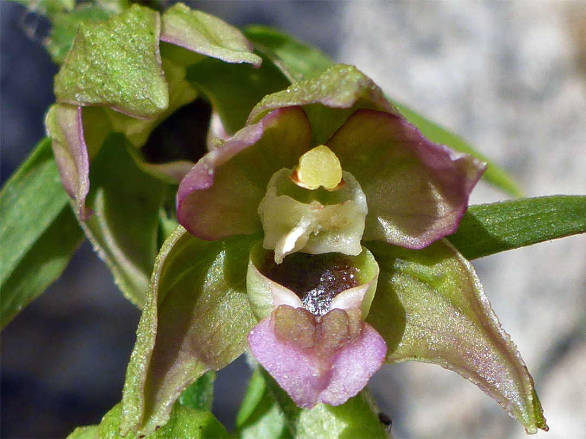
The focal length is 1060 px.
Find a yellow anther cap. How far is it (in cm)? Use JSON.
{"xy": [318, 169], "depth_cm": 4.5}
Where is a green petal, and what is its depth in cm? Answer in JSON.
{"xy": [449, 325], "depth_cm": 4.7}
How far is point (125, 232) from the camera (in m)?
0.06
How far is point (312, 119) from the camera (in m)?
0.05
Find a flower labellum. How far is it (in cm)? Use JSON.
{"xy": [314, 323], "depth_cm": 4.5}
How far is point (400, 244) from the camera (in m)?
0.05
